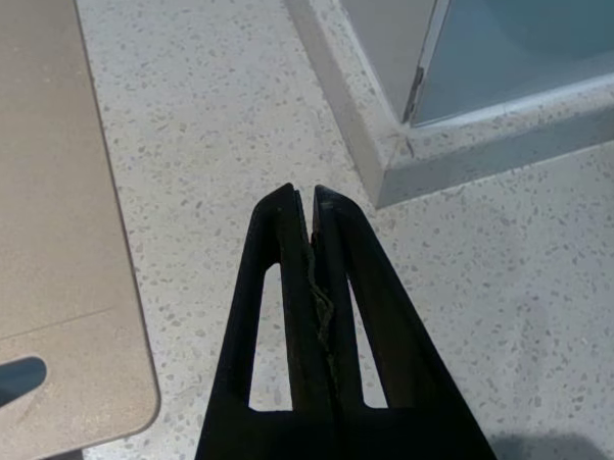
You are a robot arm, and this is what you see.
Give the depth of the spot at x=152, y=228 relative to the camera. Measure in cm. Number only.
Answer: 36.5
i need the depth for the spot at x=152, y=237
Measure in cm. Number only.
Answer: 36.3
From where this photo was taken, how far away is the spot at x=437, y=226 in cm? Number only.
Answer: 37.3
